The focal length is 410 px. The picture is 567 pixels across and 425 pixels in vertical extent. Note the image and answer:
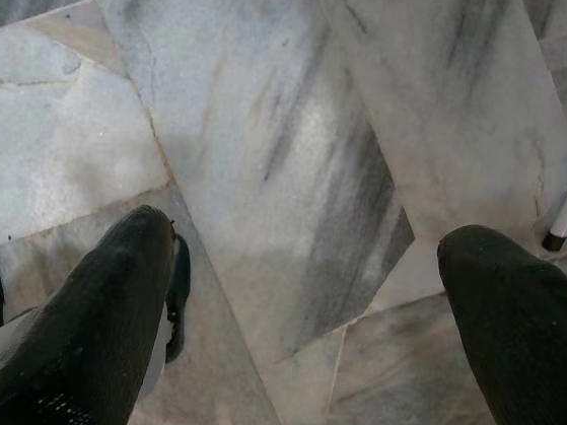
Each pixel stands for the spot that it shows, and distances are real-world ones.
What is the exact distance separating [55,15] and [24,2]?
4.5cm

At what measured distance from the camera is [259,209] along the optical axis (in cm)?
63.3

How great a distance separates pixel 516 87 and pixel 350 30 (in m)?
0.29

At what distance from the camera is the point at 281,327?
0.65 m

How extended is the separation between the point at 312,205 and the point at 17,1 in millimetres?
524

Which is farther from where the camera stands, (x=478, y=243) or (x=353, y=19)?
(x=353, y=19)

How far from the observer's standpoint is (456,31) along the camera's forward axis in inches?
26.28

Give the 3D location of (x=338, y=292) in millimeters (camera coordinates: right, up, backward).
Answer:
(87, -129, -657)

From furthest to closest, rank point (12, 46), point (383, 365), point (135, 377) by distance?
point (383, 365) → point (12, 46) → point (135, 377)

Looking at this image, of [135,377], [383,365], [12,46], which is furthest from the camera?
[383,365]

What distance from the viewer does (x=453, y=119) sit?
2.204ft

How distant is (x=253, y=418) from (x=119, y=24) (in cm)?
64.1

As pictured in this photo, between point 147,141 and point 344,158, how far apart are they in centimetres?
30.3

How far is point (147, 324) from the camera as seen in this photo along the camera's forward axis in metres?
0.08

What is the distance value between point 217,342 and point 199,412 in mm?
116

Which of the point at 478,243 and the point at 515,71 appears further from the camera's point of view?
the point at 515,71

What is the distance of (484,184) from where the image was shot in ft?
2.24

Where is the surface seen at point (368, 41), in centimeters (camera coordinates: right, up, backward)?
(13.3, 26.8, -64.8)

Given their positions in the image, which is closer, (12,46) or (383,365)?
(12,46)

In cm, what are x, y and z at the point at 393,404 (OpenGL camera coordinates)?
(18.2, -31.9, -68.0)

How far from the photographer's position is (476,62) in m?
0.67

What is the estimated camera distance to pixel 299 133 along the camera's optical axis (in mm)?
638

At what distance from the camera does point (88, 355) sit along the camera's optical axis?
0.06 metres
